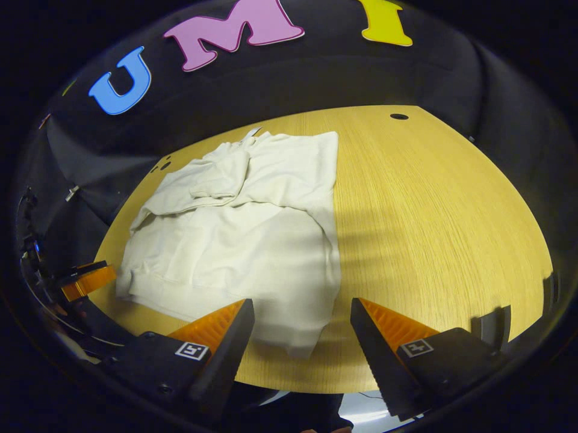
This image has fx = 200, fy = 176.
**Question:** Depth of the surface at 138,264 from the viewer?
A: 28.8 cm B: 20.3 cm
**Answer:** A

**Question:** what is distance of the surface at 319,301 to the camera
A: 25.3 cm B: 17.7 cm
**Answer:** B

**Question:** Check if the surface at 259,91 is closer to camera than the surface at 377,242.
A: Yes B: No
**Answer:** B

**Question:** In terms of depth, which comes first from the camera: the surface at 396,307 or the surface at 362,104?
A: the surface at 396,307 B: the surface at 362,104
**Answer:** A

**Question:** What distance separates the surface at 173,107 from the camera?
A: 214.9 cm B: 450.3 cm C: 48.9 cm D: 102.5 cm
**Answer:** C

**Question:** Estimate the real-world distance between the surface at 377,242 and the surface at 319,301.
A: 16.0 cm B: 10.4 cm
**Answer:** B

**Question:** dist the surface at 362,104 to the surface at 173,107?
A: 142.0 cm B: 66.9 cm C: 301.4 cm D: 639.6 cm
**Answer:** B

